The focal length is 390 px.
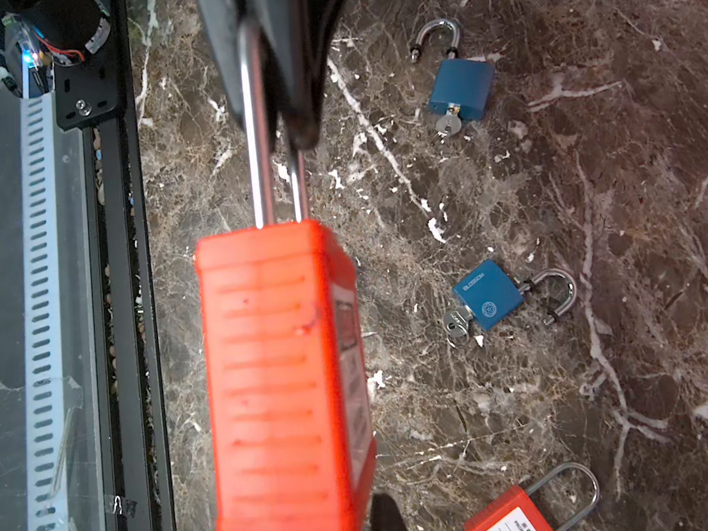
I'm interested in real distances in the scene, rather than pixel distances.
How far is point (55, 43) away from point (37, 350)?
27.7 centimetres

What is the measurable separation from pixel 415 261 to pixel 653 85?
8.80 inches

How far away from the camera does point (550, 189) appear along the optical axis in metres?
0.32

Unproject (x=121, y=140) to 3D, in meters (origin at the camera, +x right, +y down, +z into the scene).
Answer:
(-0.230, -0.114, 0.387)

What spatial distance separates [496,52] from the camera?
0.35 meters

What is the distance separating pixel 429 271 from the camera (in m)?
0.31

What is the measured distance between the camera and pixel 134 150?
15.09 inches

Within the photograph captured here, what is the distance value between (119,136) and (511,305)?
38.6cm

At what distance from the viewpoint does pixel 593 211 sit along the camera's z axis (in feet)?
1.00

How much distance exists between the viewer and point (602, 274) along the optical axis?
0.29 meters

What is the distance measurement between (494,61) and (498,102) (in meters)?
0.04

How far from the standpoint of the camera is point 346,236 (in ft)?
1.08

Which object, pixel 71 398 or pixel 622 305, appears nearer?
pixel 622 305

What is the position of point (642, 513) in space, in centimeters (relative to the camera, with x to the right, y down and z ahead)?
(18.4, 14.8, 25.3)

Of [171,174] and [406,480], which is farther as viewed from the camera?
[171,174]

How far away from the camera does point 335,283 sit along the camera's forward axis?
63 mm

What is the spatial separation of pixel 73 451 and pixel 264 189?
1.183ft

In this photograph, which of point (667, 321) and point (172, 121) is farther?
point (172, 121)

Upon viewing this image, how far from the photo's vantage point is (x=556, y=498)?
261 mm

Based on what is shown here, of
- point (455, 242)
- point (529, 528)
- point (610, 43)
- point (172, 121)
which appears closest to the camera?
point (529, 528)

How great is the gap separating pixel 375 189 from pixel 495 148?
0.331 feet

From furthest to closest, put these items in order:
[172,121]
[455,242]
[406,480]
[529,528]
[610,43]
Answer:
[172,121] > [610,43] > [455,242] > [406,480] > [529,528]

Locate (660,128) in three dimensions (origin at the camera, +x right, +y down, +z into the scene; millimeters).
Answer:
(230, -96, 315)
